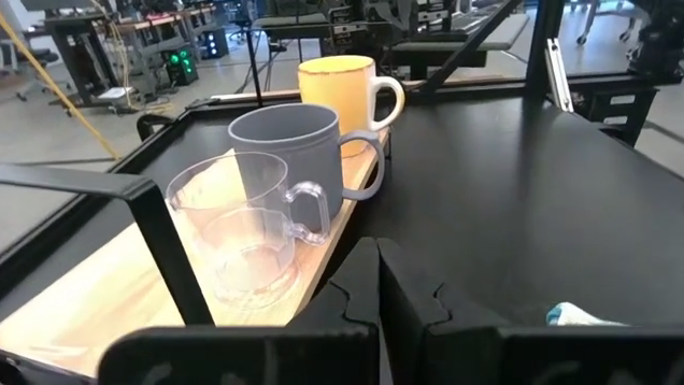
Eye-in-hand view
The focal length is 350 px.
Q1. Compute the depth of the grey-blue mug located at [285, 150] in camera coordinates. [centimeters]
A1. 24.6 cm

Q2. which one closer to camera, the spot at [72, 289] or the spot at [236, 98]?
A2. The spot at [72, 289]

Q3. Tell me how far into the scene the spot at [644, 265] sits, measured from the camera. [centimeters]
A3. 27.9 cm

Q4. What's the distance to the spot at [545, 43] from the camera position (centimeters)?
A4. 67.5 cm

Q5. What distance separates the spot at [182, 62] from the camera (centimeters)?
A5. 452.0 cm

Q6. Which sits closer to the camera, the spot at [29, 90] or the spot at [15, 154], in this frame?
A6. The spot at [15, 154]

